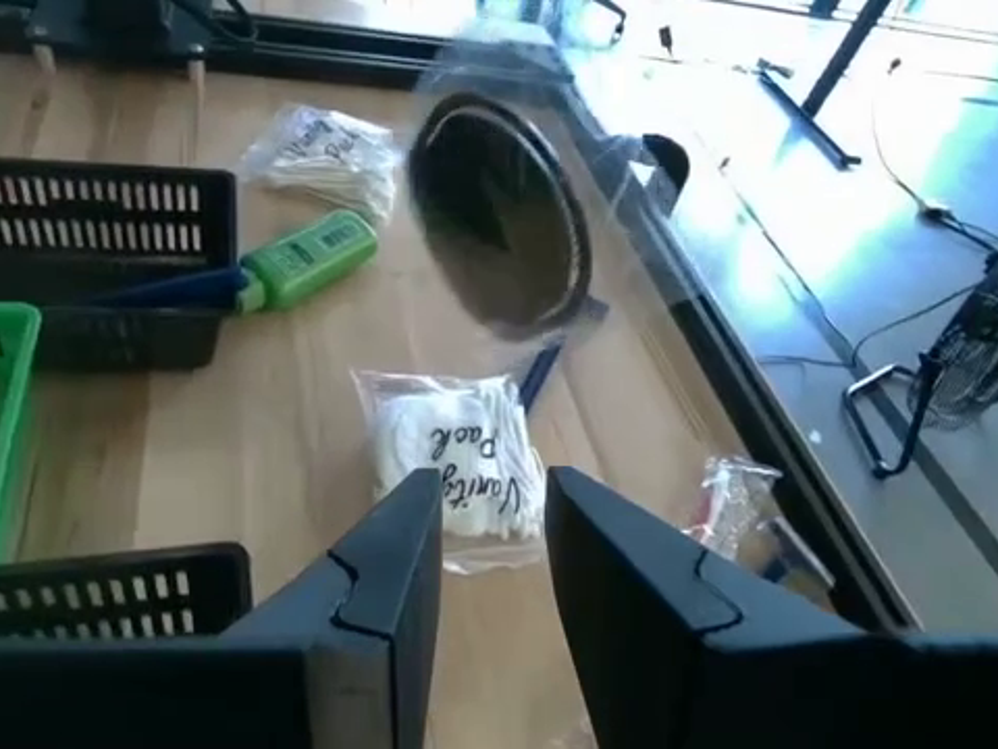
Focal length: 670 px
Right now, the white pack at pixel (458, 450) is 20.0 cm from the gripper tips.
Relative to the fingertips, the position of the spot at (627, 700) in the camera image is lower.
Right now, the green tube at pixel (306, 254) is 29.8 cm from the gripper tips.
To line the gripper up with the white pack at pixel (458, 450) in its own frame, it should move 0.2 cm left and 8.6 cm down.
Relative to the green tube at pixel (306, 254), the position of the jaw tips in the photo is lower.
